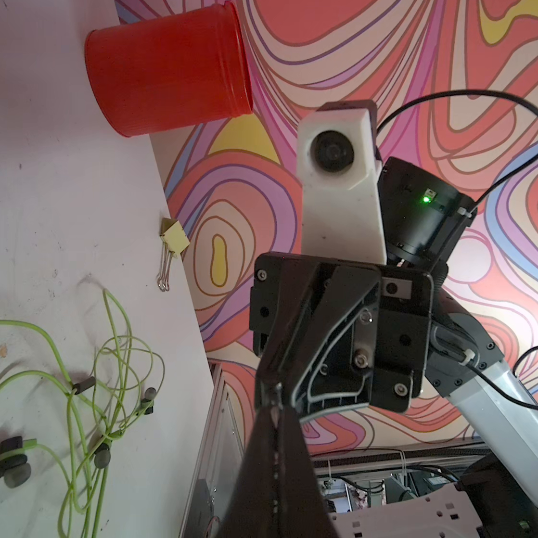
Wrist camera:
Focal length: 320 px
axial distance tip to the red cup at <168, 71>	11.9in
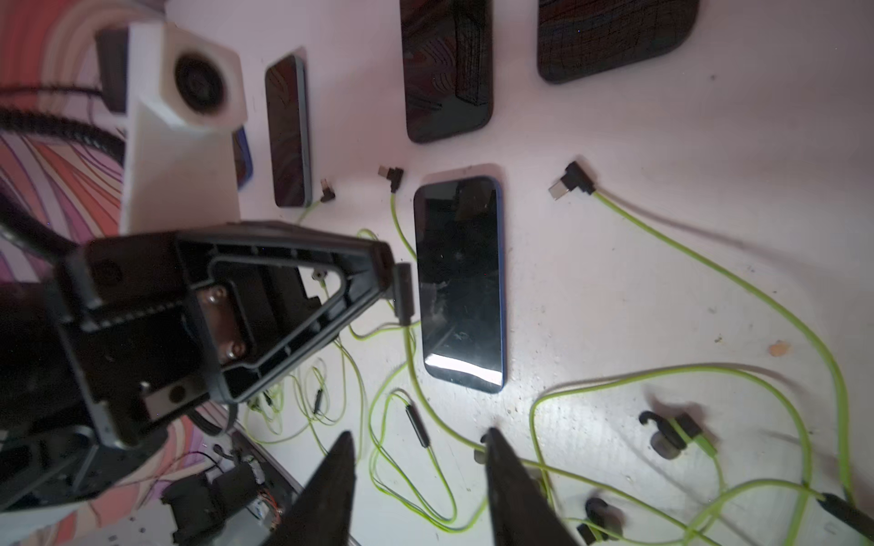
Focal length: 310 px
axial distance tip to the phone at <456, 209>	6.4in
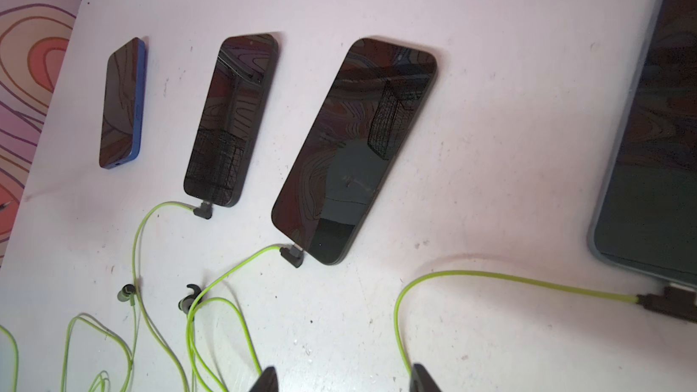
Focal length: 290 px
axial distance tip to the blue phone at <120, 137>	11.1in
